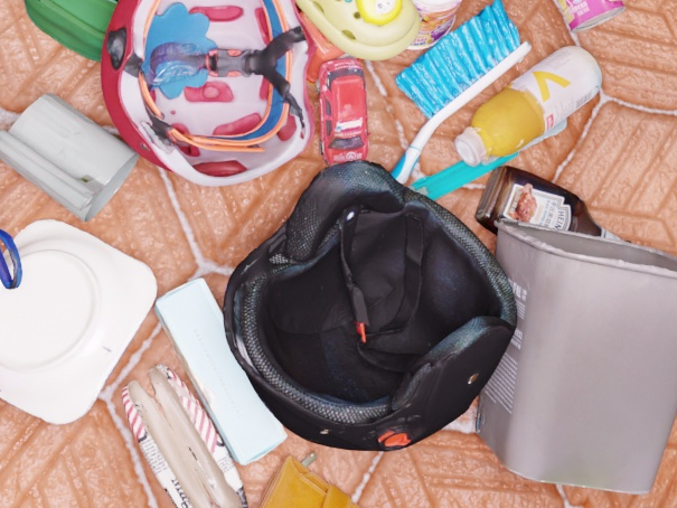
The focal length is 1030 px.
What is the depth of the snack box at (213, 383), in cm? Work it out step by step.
Opposite edges: (175, 287), (263, 454)
Actual size across the view ≈ 17.9 cm
Size in the image = sqrt((263 - 175)^2 + (454 - 287)^2) = 189 px
Depth = focal length * actual size / size in the image = 1030 * 17.9 / 189 = 97.6 cm
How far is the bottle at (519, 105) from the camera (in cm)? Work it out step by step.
Opposite edges: (460, 158), (596, 60)
Actual size across the view ≈ 18.4 cm
Size in the image = sqrt((596 - 460)^2 + (158 - 60)^2) = 168 px
Depth = focal length * actual size / size in the image = 1030 * 18.4 / 168 = 112.8 cm
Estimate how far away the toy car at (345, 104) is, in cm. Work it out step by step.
Opposite edges: (338, 57), (346, 162)
Actual size across the view ≈ 10.8 cm
Size in the image = sqrt((346 - 338)^2 + (162 - 57)^2) = 105 px
Depth = focal length * actual size / size in the image = 1030 * 10.8 / 105 = 105.9 cm
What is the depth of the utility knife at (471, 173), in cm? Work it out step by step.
Opposite edges: (411, 187), (567, 124)
Actual size across the view ≈ 18.7 cm
Size in the image = sqrt((567 - 411)^2 + (187 - 124)^2) = 168 px
Depth = focal length * actual size / size in the image = 1030 * 18.7 / 168 = 114.6 cm
